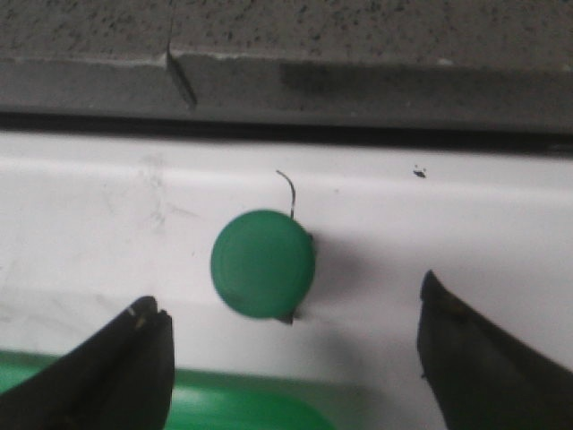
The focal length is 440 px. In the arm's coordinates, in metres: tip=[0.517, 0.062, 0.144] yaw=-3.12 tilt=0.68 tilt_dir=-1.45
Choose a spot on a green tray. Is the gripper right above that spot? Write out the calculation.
Green tray: pixel (203, 405)
Going straight down, the gripper lands at: (313, 336)
Error right in the image ≈ -0.045 m
Error up in the image ≈ -0.027 m
Image right, in the arm's axes = (cos(yaw), sin(yaw)) = (cos(-3.12), sin(-3.12)) = (-1.000, -0.022)
Image up, in the arm's axes = (-sin(yaw), cos(yaw)) = (0.022, -1.000)
Move = error right × image right + error up × image up = -0.045 × (-1.000, -0.022) + (-0.027) × (0.022, -1.000) = (0.044, 0.028) m
New position = tip + move = (0.517, 0.062) + (0.044, 0.028) = (0.561, 0.090) m
Length of the move = √(0.044² + 0.028²) = 0.052 m
Lined up (within 0.02 m)? 0.052 ≥ 0.02, so no
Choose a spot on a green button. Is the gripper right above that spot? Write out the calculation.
Green button: pixel (263, 254)
Going straight down, the gripper lands at: (313, 336)
Error right in the image ≈ -0.012 m
Error up in the image ≈ 0.026 m
Image right, in the arm's axes = (cos(yaw), sin(yaw)) = (cos(-3.12), sin(-3.12)) = (-1.000, -0.022)
Image up, in the arm's axes = (-sin(yaw), cos(yaw)) = (0.022, -1.000)
Move = error right × image right + error up × image up = -0.012 × (-1.000, -0.022) + 0.026 × (0.022, -1.000) = (0.013, -0.026) m
New position = tip + move = (0.517, 0.062) + (0.013, -0.026) = (0.530, 0.036) m
Length of the move = √(0.013² + (-0.026)²) = 0.029 m
Lined up (within 0.02 m)? 0.029 ≥ 0.02, so no
